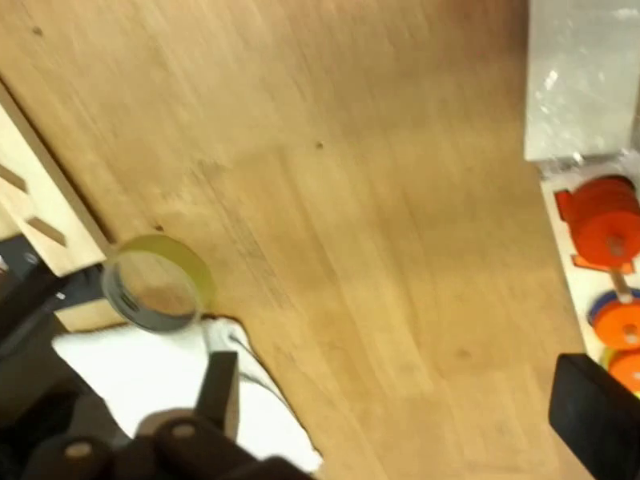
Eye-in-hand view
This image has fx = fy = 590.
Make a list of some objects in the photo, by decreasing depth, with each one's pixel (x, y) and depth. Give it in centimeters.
white cloth: [138, 373]; 52.5 cm
clear tape roll: [194, 273]; 44.3 cm

